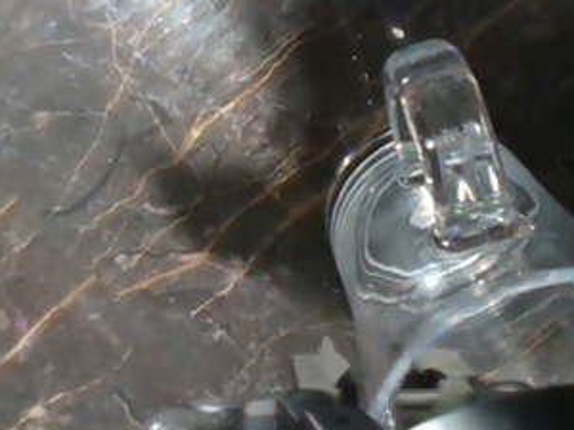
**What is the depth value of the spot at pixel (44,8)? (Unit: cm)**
27.4 cm.

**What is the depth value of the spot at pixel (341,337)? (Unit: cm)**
33.2 cm.

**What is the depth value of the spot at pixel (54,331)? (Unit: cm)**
32.3 cm.

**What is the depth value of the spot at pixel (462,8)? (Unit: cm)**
28.5 cm.

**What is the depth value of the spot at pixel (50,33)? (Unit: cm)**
27.7 cm.

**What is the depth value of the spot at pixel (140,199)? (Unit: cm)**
30.3 cm.

